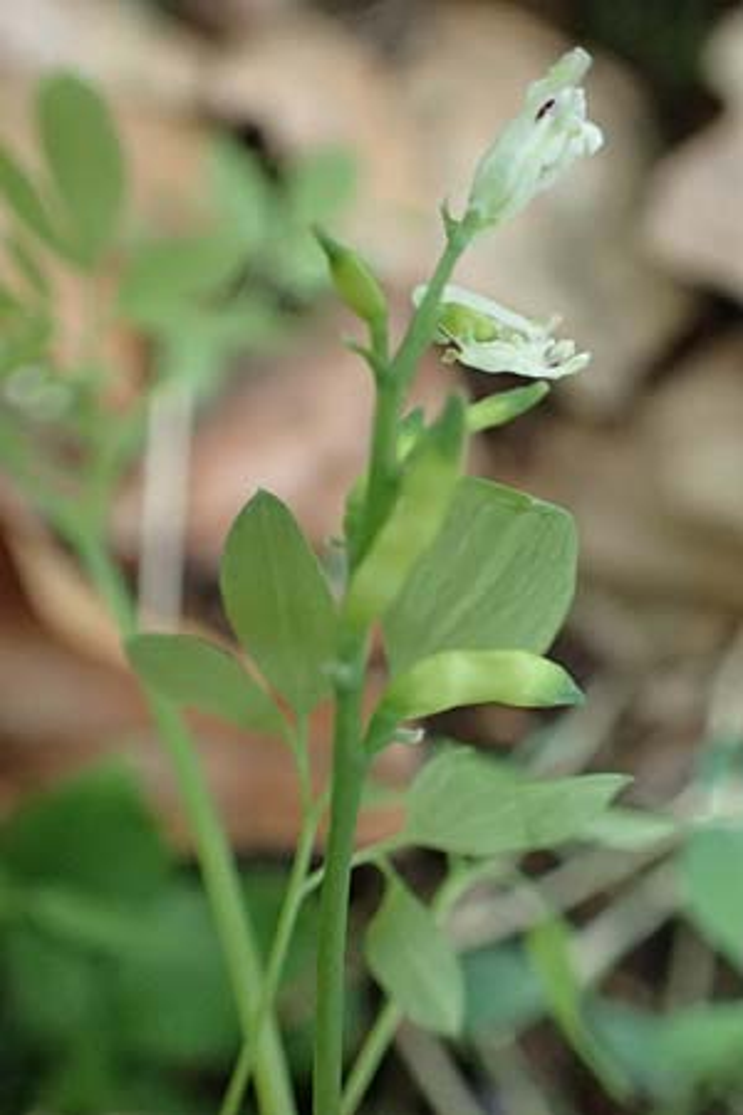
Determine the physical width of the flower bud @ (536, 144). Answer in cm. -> I'd put it at 0.4 cm.
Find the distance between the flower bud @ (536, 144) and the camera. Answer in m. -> It's 0.182 m away.
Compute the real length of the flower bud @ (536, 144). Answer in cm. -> That's around 1.1 cm.
